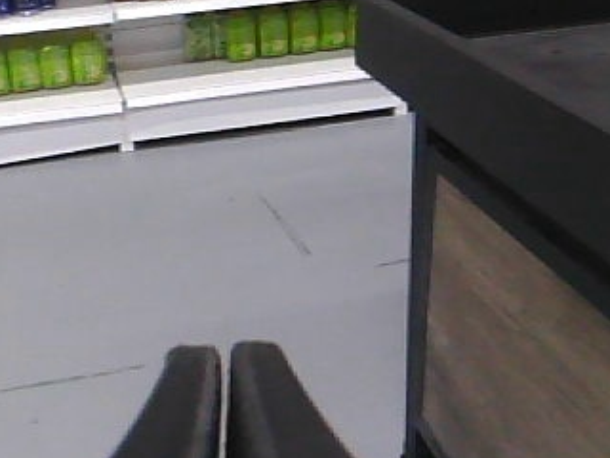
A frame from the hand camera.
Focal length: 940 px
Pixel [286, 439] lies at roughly 9.3 centimeters from the camera.
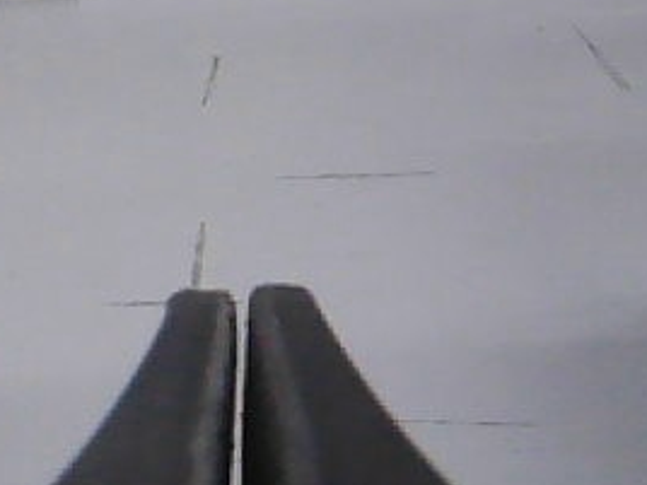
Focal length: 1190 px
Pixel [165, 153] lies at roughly 229.5 centimeters from the camera.
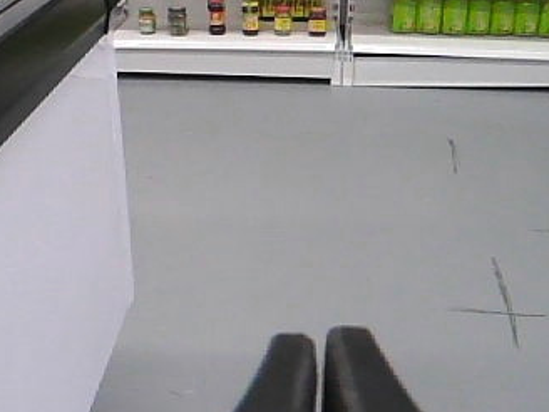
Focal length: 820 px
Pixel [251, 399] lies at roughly 11.6 centimeters from the camera.
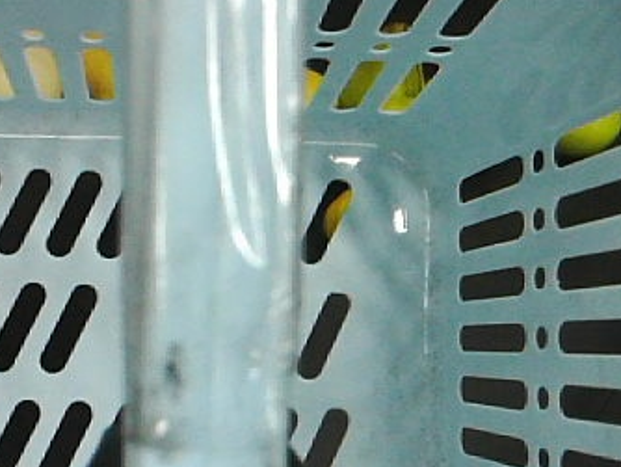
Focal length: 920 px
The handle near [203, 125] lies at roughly 7.9 centimeters from the camera.
